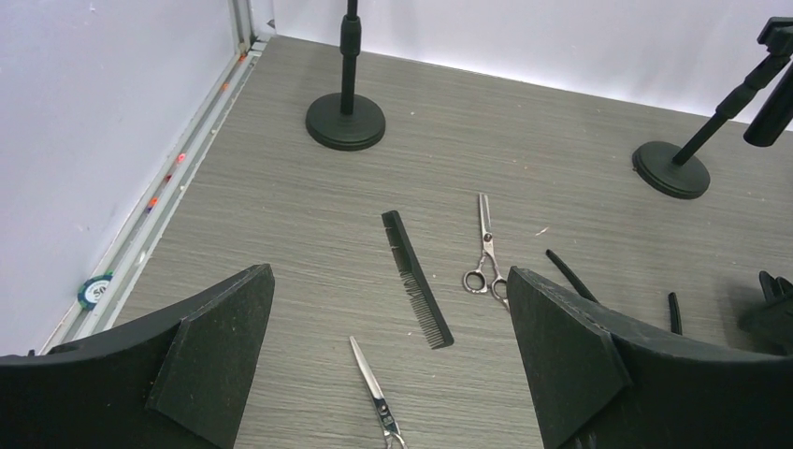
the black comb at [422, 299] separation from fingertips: 27.8 centimeters
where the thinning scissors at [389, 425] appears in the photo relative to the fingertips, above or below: below
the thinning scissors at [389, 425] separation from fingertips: 24.2 centimeters
